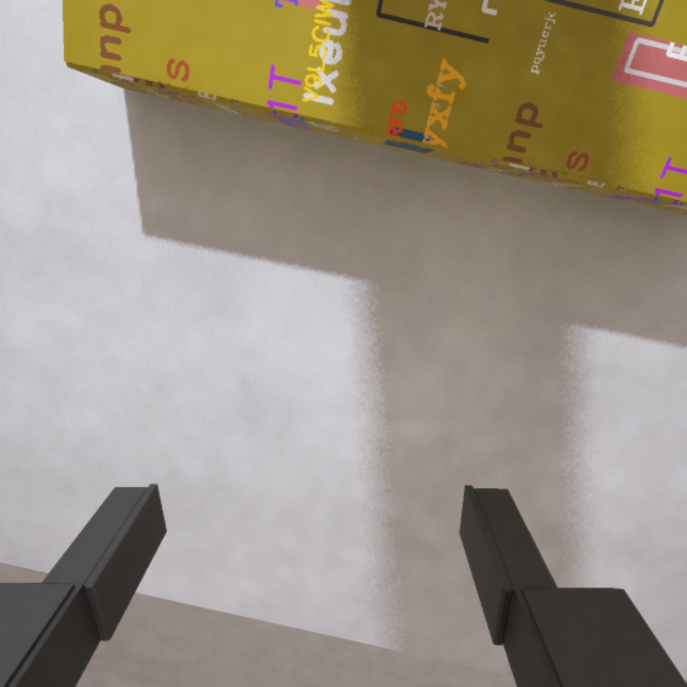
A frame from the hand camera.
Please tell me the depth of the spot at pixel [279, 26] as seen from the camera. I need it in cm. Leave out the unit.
10.4
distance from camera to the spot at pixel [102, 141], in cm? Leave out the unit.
14.2
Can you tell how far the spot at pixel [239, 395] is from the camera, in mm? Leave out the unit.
176
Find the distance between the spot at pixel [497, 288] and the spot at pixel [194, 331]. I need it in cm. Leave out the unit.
11.6
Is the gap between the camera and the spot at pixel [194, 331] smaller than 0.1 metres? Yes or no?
no
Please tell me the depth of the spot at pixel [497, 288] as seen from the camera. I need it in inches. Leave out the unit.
6.2
